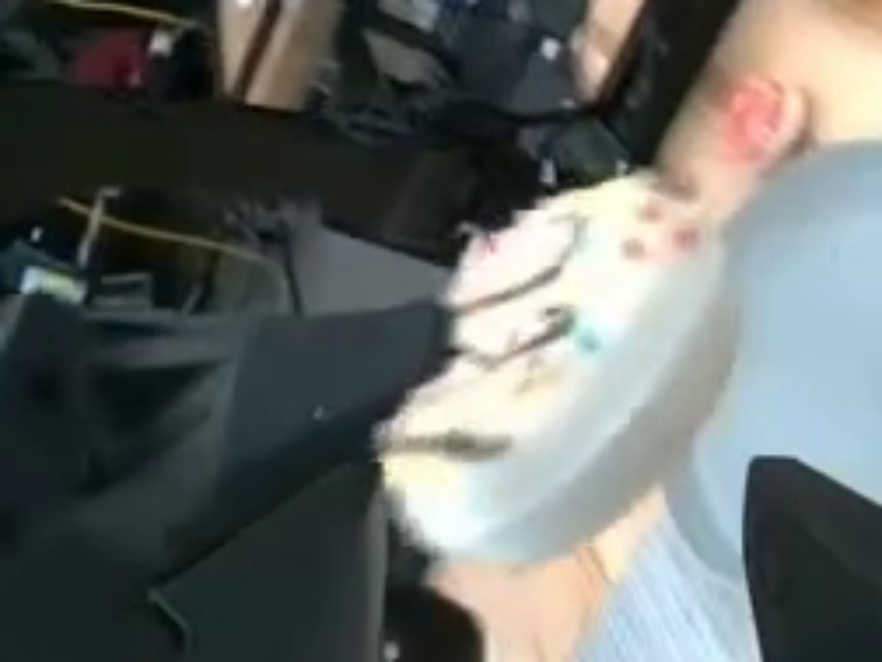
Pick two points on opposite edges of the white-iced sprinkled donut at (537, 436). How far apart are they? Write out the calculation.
Actual span ≈ 4.2 cm
Opposite edges: (477, 554), (661, 185)
Span in pixels = √((661 − 477)² + (554 − 185)²) = 412 px
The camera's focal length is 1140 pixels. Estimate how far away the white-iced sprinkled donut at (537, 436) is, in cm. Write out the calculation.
Distance from the camera = focal length × actual span / span in pixels = 1140 × 4.2 / 412 = 11.6 cm
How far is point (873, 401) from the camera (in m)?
0.469
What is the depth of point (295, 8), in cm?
202.5
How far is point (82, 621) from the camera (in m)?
0.156
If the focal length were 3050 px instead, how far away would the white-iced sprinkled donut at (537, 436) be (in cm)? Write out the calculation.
Distance from the camera = focal length × actual span / span in pixels = 3050 × 4.2 / 412 = 31.1 cm
